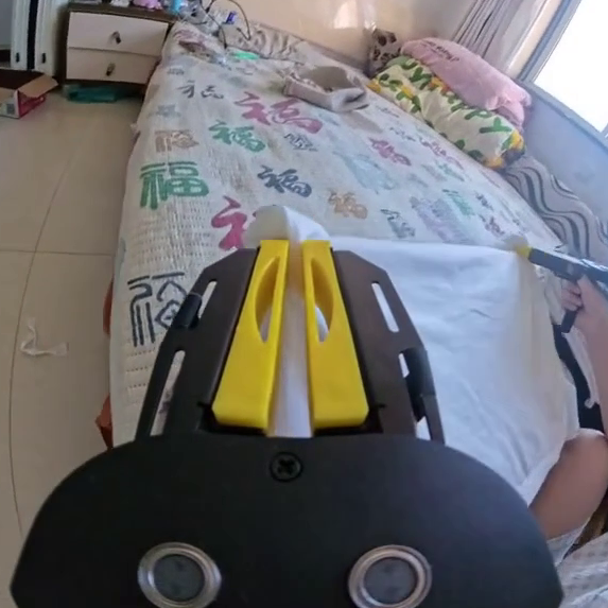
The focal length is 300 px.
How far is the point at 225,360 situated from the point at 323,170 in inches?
21.43

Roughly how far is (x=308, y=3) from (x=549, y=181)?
6.621 feet

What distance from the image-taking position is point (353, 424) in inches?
2.71

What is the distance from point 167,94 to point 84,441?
85.9 cm

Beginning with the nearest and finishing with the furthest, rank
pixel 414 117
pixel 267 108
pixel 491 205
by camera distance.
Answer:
pixel 267 108 → pixel 491 205 → pixel 414 117

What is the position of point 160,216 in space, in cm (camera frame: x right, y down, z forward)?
(-18.2, -10.3, 33.8)

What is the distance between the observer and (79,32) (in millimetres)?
774

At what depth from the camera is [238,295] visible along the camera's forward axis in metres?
0.094

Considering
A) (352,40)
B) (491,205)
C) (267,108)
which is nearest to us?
(267,108)

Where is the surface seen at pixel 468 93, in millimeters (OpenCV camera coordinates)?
(1022, -1186, 1312)

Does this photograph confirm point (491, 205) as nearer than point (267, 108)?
No

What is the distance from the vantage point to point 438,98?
1366mm

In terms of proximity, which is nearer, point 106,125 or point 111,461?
point 111,461

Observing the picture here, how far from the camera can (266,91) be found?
730 mm

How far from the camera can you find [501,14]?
118.7 cm

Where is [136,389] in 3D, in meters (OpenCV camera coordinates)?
(-0.145, 0.082, 0.238)

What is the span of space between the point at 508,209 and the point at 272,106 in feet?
3.125

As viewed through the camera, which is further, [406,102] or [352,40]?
[352,40]

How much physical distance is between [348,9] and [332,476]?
265.8 centimetres

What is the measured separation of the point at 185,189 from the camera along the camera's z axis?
1.238ft

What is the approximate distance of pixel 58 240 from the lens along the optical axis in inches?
29.63

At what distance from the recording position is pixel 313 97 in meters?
0.755

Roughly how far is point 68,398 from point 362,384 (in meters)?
0.813
